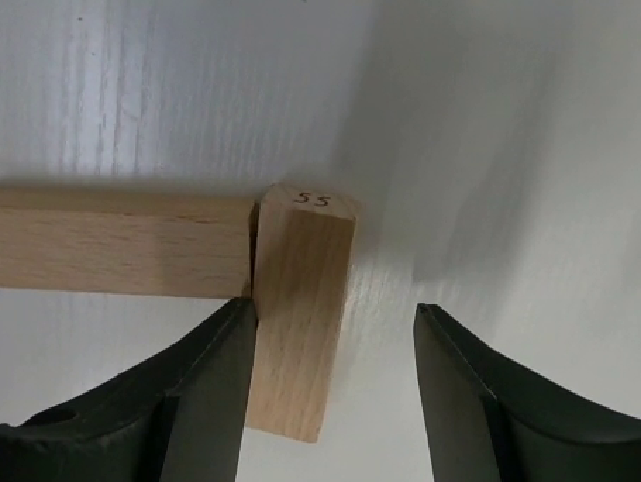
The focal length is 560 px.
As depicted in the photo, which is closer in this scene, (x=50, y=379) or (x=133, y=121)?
(x=133, y=121)

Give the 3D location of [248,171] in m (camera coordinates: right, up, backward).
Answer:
(-0.019, 0.018, -0.147)

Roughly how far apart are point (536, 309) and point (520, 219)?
0.099ft

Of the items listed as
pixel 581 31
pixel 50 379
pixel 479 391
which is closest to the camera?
pixel 479 391

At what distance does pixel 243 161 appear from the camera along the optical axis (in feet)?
0.48

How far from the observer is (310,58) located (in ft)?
0.44

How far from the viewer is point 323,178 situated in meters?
0.15

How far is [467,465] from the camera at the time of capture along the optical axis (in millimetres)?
88

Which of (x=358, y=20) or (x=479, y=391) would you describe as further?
(x=358, y=20)

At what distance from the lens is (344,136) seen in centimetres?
14.2

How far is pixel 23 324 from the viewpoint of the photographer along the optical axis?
17.2 cm

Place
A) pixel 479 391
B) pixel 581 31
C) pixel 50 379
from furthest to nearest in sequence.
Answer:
1. pixel 50 379
2. pixel 581 31
3. pixel 479 391

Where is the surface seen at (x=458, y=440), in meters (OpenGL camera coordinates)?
(0.023, -0.034, -0.093)

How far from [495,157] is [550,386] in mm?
71

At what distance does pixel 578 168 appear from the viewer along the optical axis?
0.14m

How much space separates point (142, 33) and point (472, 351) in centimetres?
10.5

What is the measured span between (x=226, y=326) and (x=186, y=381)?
3.3cm

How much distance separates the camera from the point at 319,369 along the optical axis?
156mm

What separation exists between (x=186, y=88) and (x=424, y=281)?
8.3 cm

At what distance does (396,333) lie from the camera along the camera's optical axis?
167mm

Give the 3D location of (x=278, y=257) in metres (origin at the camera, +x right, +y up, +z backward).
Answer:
(-0.011, -0.004, -0.143)

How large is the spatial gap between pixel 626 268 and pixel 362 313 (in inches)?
3.01

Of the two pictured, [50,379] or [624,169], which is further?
[50,379]
